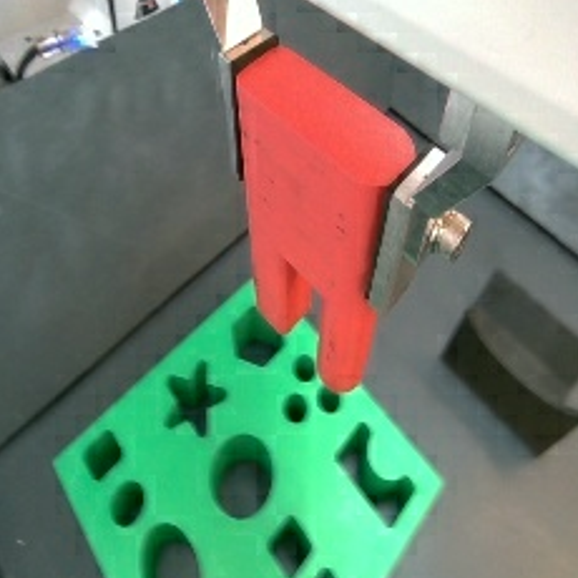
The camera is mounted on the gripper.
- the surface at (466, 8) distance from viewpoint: 6.8 centimetres.
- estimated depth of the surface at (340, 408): 35.3 centimetres.
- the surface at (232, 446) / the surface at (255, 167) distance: 24.1 centimetres.
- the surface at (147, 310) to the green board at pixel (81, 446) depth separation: 11.7 centimetres.
